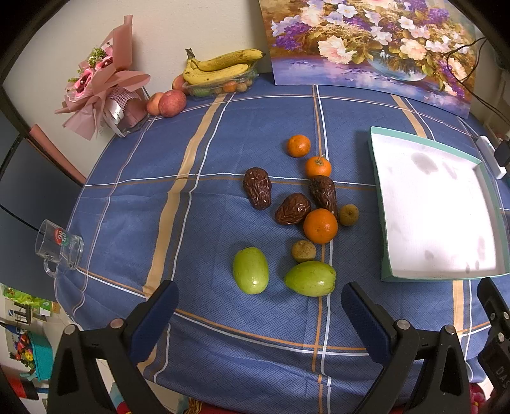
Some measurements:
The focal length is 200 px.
[INFO] camera range to the small tan fruit @ (349, 213): 205 millimetres.
[INFO] width (the rounder green fruit @ (250, 267)): 37 millimetres.
[INFO] the dark wrinkled fruit @ (255, 183) width across: 33 millimetres.
[INFO] nearest pick (the dark wrinkled fruit @ (255, 183), the rounder green fruit @ (250, 267)): The rounder green fruit.
[INFO] direct distance the small tan fruit @ (349, 213)–the red apple @ (172, 102): 447 millimetres.
[INFO] the dark wrinkled fruit @ (255, 183) real-world length: 56 millimetres.
